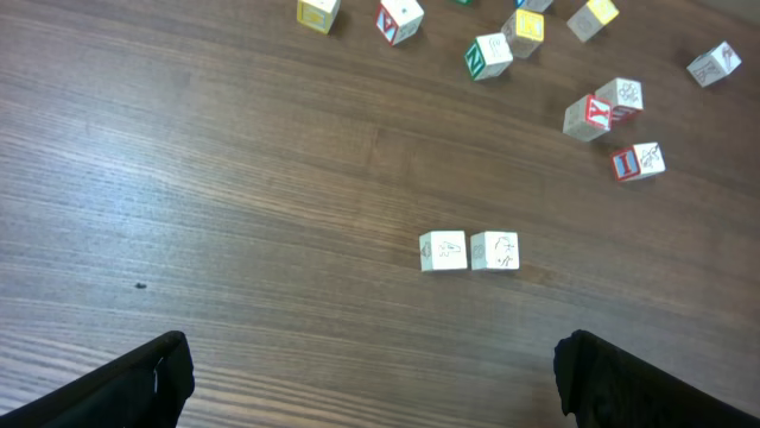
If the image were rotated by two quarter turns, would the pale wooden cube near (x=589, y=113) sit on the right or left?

left

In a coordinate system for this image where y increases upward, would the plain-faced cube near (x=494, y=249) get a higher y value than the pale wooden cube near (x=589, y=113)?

no

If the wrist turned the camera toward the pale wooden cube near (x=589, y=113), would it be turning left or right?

right

